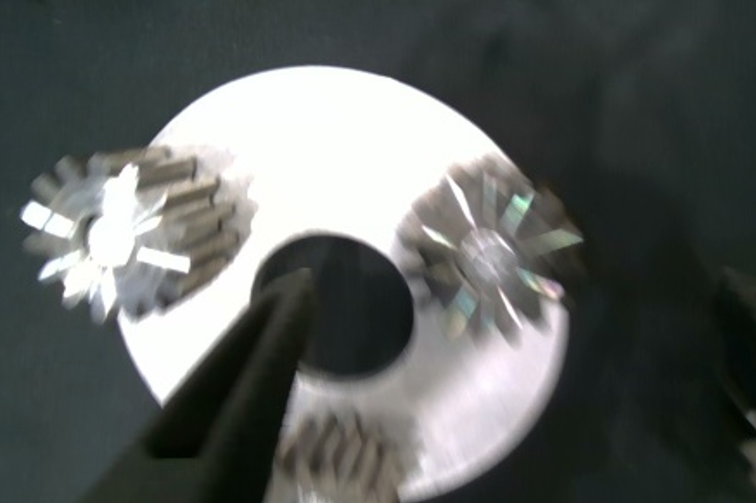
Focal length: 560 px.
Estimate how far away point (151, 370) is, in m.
0.178
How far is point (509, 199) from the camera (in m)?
0.148
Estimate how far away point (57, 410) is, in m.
0.199
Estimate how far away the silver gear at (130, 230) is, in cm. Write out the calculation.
Actual size ≈ 3.9 cm
Opposite edges: (119, 154), (142, 313)
Size in pixels = √((142 - 119)² + (313 - 154)²) = 161 px
Depth = focal length × actual size / size in pixels = 560 × 3.9 / 161 = 13.6 cm
